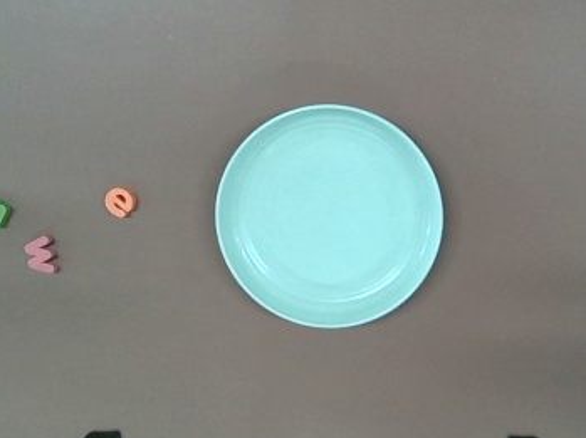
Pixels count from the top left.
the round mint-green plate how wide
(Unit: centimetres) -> It's about 19.9 cm across.
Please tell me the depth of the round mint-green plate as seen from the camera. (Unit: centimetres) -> About 58.8 cm from the camera.
